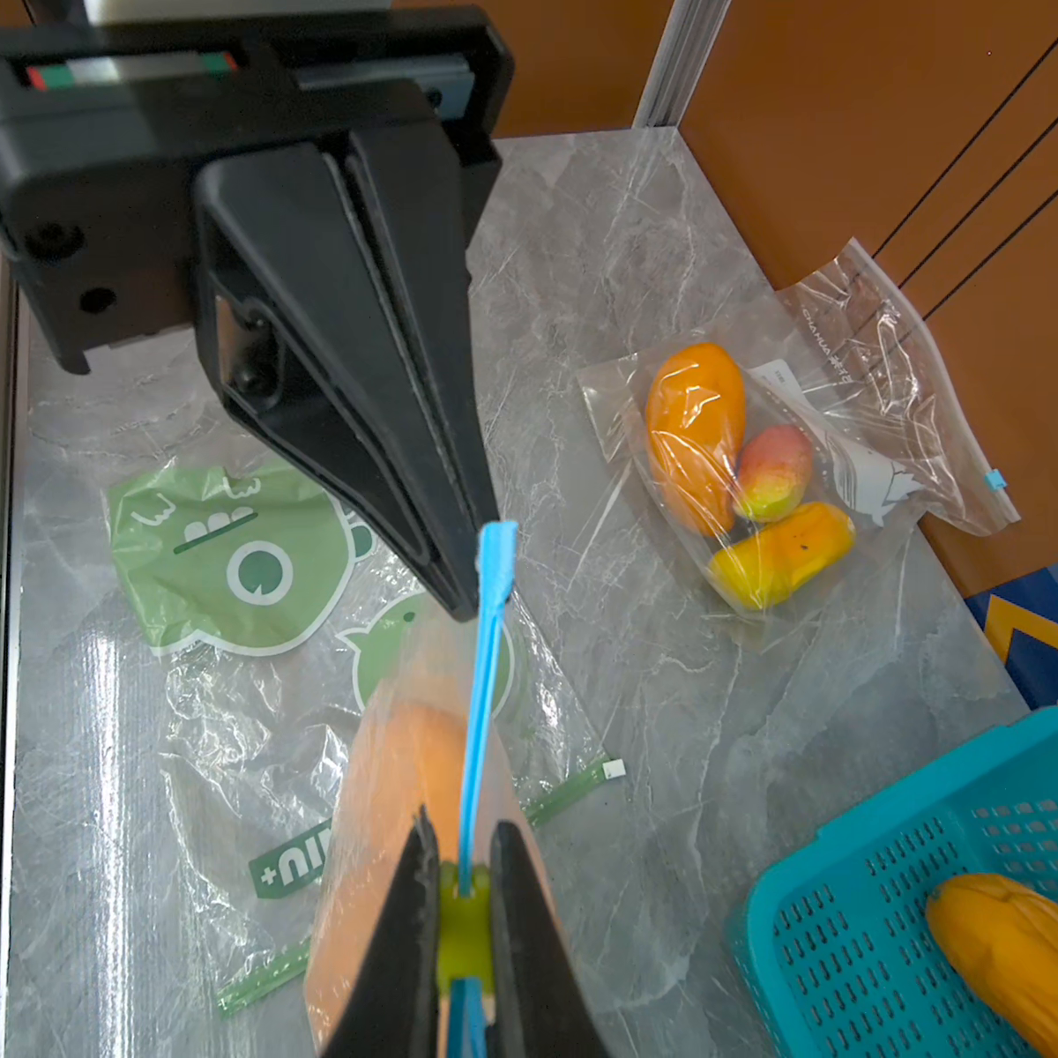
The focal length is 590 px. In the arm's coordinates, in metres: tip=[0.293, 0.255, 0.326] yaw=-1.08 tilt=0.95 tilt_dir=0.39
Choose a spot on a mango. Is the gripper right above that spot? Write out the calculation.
Mango: at (1049, 971)
Going straight down, the gripper lands at: (469, 855)
Offset right in the picture ≈ 0.352 m
Offset up in the picture ≈ -0.051 m
Picture right, in the arm's axes = (cos(yaw), sin(yaw)) = (cos(-1.08), sin(-1.08)) = (0.471, -0.882)
Picture up, in the arm's axes = (-sin(yaw), cos(yaw)) = (0.882, 0.471)
Move = offset right * picture right + offset up * picture up = 0.352 * (0.471, -0.882) + (-0.051) * (0.882, 0.471) = (0.121, -0.334) m
Target = tip + move = (0.293, 0.255) + (0.121, -0.334) = (0.414, -0.079) m
Length of the move = sqrt(0.121^2 + (-0.334)^2) = 0.355 m
Lined up (within 0.02 m)? 0.355 >= 0.02, so no
